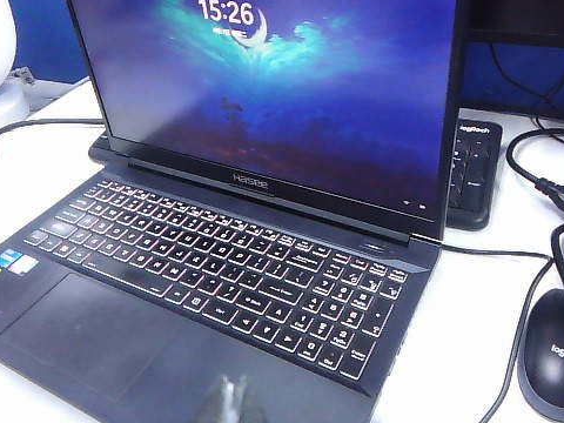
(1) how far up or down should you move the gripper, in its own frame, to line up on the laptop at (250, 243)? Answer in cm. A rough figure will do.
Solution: The gripper should go 21 centimetres down.
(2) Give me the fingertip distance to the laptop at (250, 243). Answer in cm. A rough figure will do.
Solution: Looks like 37 centimetres.
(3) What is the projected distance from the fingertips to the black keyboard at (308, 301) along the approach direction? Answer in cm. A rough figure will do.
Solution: That'd be 24 centimetres.
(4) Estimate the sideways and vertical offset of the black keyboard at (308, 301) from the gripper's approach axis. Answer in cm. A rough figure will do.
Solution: Shift 2 centimetres right and 21 centimetres down.
